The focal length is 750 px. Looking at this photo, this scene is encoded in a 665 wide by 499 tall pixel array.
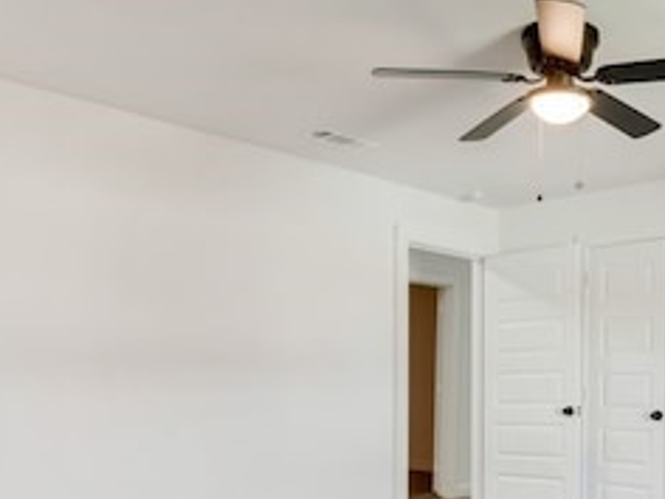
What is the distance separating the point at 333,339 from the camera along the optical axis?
15.5ft

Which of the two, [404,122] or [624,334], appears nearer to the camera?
[404,122]

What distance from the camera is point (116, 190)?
4.16 meters

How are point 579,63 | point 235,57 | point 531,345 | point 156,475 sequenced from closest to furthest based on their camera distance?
1. point 579,63
2. point 235,57
3. point 156,475
4. point 531,345

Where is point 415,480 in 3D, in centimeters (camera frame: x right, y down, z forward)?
(92, 258, 821)

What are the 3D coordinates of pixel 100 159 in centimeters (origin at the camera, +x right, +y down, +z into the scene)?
(-101, -38, 413)

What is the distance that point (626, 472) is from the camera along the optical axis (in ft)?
14.9

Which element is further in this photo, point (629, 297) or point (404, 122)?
point (629, 297)

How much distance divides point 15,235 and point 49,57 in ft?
2.59

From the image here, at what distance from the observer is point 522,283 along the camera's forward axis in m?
5.42

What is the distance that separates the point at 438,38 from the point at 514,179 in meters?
2.03

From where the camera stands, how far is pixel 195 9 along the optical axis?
3064mm

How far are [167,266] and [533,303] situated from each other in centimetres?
249

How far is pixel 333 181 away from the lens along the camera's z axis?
16.0ft

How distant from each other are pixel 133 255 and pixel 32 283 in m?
0.47

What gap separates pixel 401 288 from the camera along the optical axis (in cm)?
503

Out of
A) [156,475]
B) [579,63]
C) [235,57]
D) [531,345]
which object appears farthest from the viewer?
[531,345]

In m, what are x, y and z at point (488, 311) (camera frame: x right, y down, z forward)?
(1.20, 0.47, 5.65)

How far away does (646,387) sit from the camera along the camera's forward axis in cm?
452

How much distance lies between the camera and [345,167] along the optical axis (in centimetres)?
489

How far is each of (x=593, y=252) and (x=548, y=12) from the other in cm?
294

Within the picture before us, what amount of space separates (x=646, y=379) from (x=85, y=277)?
3224 mm
